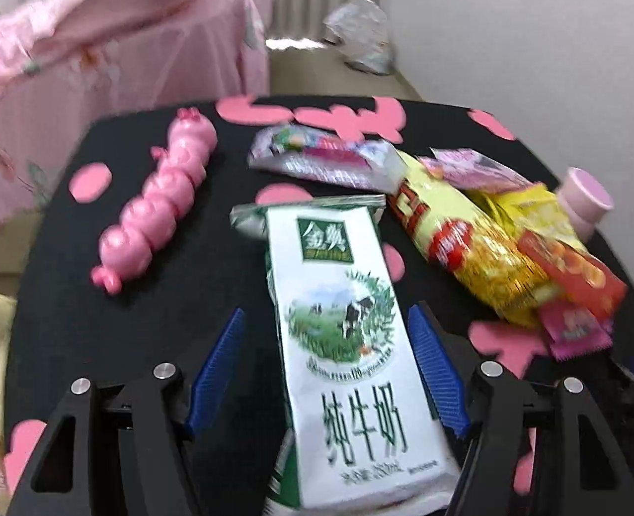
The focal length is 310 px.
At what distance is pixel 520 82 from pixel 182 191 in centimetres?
90.2

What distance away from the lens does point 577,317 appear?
5.36 inches

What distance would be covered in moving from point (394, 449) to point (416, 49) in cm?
157.8

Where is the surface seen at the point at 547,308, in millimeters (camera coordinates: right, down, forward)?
(137, 33, 143)

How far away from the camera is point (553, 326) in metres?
0.139

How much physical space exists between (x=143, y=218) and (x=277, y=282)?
0.092 metres

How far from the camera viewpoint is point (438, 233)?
0.165 m

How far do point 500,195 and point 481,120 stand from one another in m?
0.221

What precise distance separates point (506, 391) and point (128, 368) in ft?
0.505

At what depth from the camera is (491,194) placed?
0.638ft

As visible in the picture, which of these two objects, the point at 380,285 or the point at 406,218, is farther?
the point at 406,218

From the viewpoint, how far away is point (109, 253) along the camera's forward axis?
13.5cm

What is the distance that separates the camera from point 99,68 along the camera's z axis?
0.858 ft

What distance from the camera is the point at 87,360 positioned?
0.119 meters

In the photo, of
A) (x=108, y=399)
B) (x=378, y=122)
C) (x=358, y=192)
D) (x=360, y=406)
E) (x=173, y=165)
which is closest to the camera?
(x=108, y=399)

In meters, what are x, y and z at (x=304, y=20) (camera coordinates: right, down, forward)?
(-0.092, -1.579, 1.588)

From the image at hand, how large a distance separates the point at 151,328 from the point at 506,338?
0.652ft

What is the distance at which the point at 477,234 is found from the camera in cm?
15.1

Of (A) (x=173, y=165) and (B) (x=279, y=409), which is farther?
(A) (x=173, y=165)

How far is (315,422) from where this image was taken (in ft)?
0.299

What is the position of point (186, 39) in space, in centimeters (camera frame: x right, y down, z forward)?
(-16.1, -26.0, 27.4)

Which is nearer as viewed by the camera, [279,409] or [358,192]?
[279,409]

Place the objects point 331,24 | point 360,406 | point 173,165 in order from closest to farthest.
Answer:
point 360,406 → point 173,165 → point 331,24
